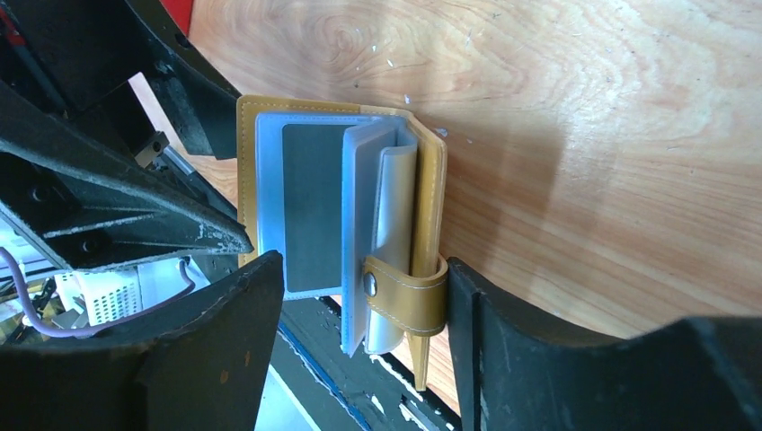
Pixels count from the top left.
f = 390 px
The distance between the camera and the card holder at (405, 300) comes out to 0.13 m.
